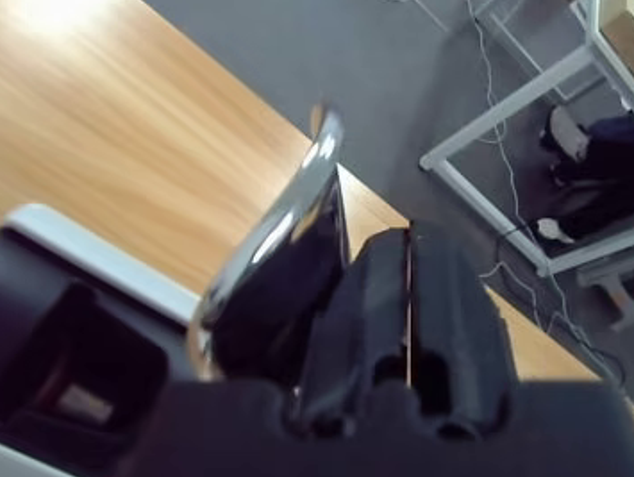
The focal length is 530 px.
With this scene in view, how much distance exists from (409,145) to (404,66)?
390 mm

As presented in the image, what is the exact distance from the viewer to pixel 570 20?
3.413 metres

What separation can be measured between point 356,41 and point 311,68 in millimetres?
314

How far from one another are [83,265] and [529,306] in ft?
6.719

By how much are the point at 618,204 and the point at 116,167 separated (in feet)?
7.136

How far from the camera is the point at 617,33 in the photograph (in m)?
1.326

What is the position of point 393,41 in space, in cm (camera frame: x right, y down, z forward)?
(30.9, -78.8, 213.4)

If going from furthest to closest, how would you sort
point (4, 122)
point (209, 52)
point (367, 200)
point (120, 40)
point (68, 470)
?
point (209, 52), point (367, 200), point (120, 40), point (4, 122), point (68, 470)

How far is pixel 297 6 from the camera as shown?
186.5 cm

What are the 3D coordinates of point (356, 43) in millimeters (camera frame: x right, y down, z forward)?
(147, -719, 1985)

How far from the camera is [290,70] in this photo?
1.719 m

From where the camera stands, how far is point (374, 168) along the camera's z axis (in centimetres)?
176.7

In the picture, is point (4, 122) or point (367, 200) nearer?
point (4, 122)

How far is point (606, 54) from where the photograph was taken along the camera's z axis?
52.74 inches

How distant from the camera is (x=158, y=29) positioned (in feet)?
1.626

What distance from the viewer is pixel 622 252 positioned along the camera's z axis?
2169 mm

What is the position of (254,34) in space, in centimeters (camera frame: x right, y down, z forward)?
(-18.6, -62.1, 168.6)

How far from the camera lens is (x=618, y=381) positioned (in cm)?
216.8

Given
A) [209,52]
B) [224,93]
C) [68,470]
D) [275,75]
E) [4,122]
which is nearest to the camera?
[68,470]

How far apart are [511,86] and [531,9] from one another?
779 millimetres

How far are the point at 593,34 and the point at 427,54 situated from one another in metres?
0.991

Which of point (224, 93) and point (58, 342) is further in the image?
point (224, 93)
